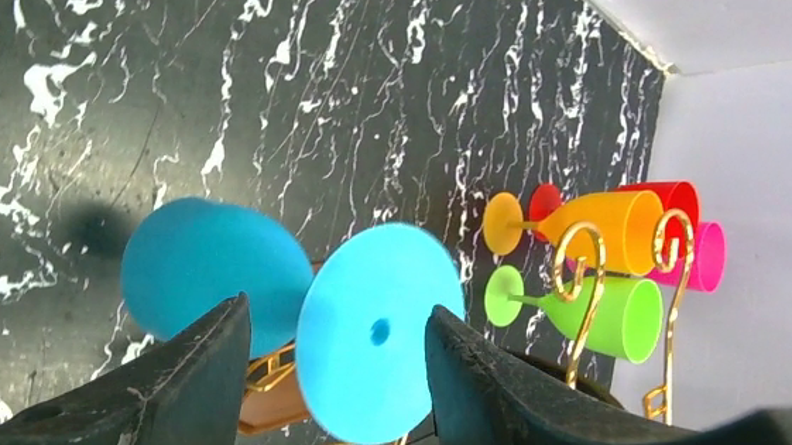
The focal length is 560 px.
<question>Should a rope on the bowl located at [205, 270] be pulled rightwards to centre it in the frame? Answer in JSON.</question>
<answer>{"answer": "yes"}</answer>
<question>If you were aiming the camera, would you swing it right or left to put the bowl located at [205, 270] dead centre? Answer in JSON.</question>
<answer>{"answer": "left"}</answer>
